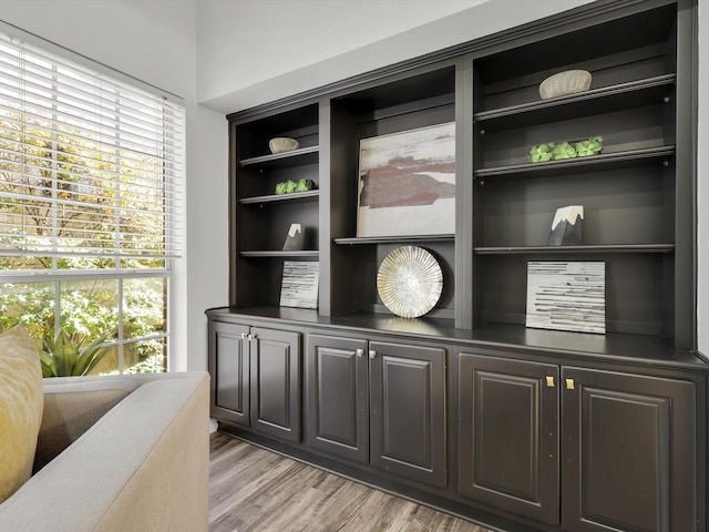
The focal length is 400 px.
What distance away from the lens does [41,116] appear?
1989 millimetres

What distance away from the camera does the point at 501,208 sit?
90.3 inches

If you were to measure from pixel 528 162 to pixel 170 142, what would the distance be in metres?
2.27

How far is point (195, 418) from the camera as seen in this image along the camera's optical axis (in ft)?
3.68

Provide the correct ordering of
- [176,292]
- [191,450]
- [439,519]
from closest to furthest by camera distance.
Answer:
[191,450] < [439,519] < [176,292]

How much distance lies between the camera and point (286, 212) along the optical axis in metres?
3.14

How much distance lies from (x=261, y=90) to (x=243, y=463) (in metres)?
2.35

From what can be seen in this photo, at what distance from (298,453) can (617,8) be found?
9.25 feet

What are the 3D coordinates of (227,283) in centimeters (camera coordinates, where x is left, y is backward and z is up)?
(97, -305, -13)

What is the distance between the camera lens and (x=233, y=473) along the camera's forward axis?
230 centimetres

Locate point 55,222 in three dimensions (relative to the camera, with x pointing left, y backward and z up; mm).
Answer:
(1553, -2062, 228)

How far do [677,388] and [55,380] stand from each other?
210 centimetres

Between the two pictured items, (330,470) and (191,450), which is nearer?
(191,450)

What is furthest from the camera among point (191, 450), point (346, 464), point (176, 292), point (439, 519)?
point (176, 292)

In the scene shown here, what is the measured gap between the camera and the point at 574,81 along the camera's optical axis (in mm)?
1869

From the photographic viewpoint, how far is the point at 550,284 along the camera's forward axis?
212 centimetres

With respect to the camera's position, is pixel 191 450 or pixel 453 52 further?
pixel 453 52

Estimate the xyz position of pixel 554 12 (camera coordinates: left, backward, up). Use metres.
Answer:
(-0.89, -1.77, 1.13)

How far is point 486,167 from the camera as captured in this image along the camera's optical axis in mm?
2312

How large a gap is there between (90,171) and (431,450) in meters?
2.36

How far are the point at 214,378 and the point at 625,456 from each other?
2421mm

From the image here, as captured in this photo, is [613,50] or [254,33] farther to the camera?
[254,33]

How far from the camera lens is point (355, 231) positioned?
2.75 metres
